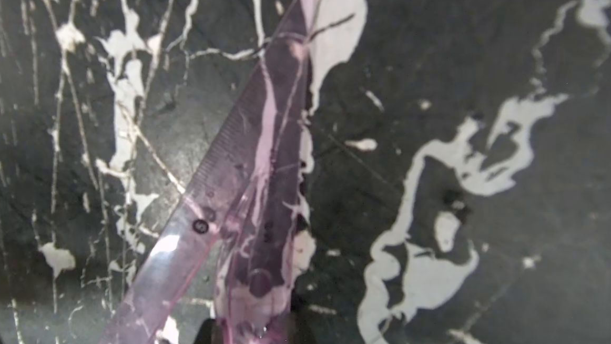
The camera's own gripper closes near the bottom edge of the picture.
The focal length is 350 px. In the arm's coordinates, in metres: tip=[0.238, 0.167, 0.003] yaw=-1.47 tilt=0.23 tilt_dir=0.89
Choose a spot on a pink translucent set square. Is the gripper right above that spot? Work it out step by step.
Pink translucent set square: at (256, 162)
Spot straight below the gripper: (257, 332)
Error right in the picture ≈ 0.000 m
Error up in the picture ≈ 0.047 m
Picture right, in the arm's axes = (cos(yaw), sin(yaw)) = (cos(-1.47), sin(-1.47)) = (0.101, -0.995)
Picture up, in the arm's axes = (-sin(yaw), cos(yaw)) = (0.995, 0.101)
Move = error right · picture right + error up · picture up = 0.000 · (0.101, -0.995) + 0.047 · (0.995, 0.101) = (0.047, 0.005) m
New position = tip + move = (0.238, 0.167) + (0.047, 0.005) = (0.285, 0.172) m
Length of the move = √(0.047² + 0.005²) = 0.047 m
Lined up (within 0.02 m)? 0.047 ≥ 0.02, so no
